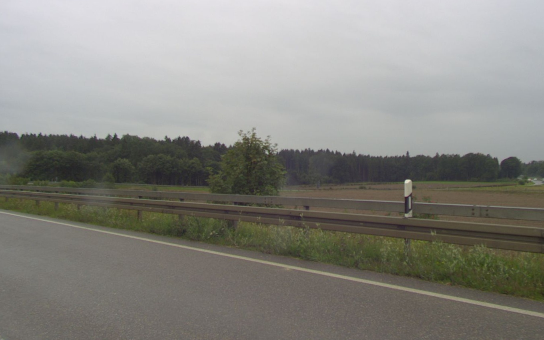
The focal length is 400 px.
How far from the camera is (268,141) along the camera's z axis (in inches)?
638

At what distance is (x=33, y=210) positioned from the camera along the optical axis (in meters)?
15.7

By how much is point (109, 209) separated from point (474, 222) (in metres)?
10.4

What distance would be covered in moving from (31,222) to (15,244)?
14.9 feet

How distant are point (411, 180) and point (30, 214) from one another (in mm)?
14277

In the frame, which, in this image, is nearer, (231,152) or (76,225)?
(76,225)

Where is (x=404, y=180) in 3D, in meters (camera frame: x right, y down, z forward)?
(2.01, 0.16, 6.00)

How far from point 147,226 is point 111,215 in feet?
10.1

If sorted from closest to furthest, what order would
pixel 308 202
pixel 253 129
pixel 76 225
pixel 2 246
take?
1. pixel 308 202
2. pixel 2 246
3. pixel 76 225
4. pixel 253 129

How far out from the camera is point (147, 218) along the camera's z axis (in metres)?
10.9

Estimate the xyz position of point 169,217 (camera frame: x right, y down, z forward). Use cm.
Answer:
(-282, 127, 1116)

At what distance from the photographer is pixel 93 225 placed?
1153 centimetres

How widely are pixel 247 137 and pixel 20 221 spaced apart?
8.09 meters

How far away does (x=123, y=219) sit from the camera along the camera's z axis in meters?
12.0

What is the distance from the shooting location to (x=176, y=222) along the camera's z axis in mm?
10535

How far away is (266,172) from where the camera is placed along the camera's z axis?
50.2 feet

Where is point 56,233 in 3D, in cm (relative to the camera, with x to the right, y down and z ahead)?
(-526, 151, 995)

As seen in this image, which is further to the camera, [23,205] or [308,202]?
[23,205]

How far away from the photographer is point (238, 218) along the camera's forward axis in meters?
8.29

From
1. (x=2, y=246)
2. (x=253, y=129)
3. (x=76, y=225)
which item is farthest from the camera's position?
(x=253, y=129)

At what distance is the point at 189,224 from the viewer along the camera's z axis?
9.26 metres

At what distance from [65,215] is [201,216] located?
281 inches

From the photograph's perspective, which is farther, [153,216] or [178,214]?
[153,216]
